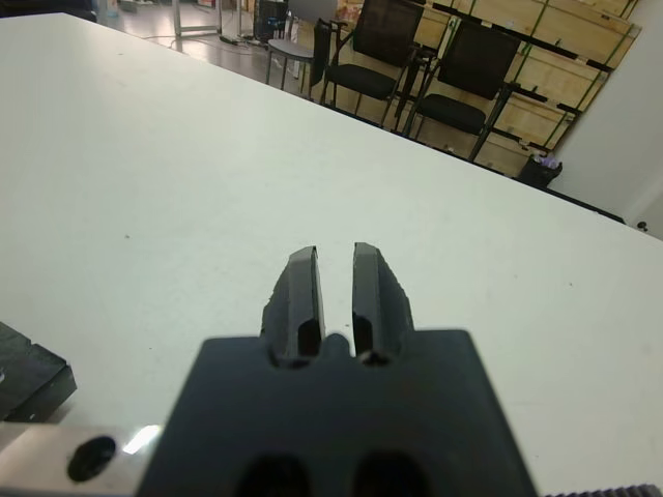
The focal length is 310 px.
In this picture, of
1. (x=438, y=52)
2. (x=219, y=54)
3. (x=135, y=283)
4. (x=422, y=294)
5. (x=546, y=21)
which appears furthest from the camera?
(x=219, y=54)

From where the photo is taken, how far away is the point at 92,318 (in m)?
0.184

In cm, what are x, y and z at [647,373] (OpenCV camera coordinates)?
(26.6, 9.4, 26.0)

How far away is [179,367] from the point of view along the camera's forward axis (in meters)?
0.176

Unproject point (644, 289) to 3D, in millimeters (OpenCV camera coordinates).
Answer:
(355, 28, 353)

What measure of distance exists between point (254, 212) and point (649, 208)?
9.513 feet

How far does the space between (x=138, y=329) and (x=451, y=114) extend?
2199mm

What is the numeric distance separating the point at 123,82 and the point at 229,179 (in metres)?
0.284

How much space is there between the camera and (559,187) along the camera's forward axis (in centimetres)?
228.8

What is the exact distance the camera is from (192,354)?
0.599 feet

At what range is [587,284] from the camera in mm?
334

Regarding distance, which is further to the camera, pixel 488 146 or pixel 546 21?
pixel 488 146

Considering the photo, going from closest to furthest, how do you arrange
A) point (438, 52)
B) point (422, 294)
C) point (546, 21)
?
point (422, 294)
point (546, 21)
point (438, 52)

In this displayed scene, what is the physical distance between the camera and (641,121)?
192.3 centimetres

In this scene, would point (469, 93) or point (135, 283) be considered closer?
point (135, 283)

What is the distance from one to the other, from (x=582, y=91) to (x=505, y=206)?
2347 millimetres

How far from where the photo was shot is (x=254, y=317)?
0.694 feet

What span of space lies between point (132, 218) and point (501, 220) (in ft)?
1.307

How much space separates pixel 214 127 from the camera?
1.300ft

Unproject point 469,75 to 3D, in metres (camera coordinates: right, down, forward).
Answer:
(0.869, -1.301, 2.088)

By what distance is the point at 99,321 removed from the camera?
184 mm

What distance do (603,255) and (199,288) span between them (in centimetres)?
46.6

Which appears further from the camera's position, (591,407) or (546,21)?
(546,21)
